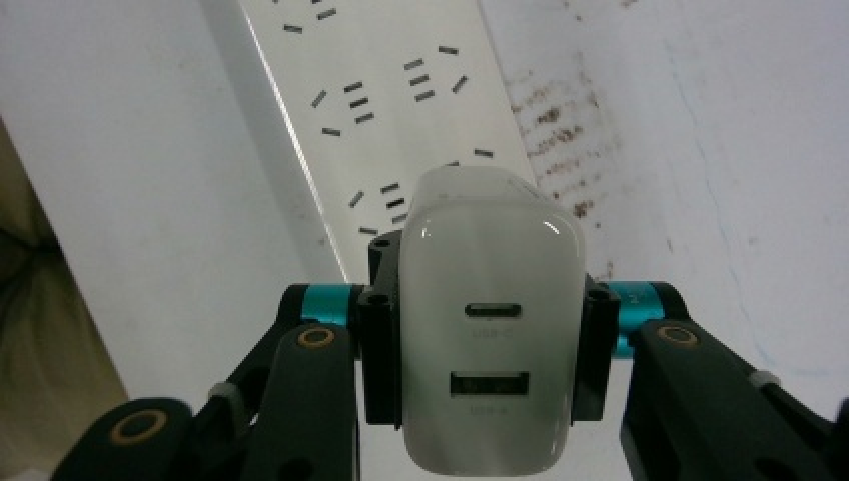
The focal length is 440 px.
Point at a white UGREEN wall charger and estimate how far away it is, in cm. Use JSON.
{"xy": [491, 269], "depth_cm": 7.2}
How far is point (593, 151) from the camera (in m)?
0.20
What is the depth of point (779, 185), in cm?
20.1
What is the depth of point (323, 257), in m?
0.21
